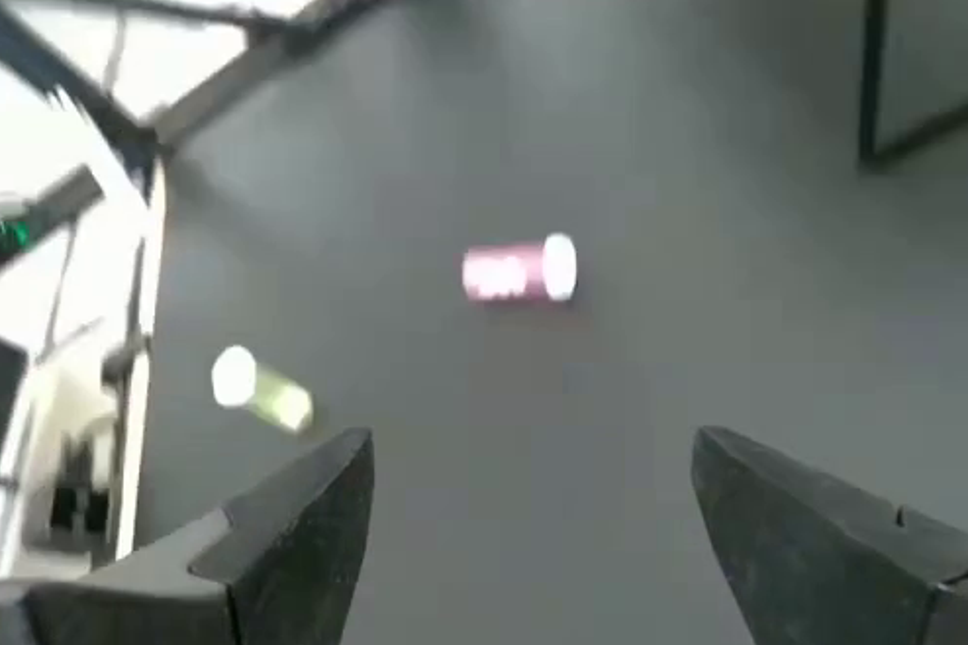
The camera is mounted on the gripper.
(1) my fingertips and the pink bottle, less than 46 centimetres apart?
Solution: Yep
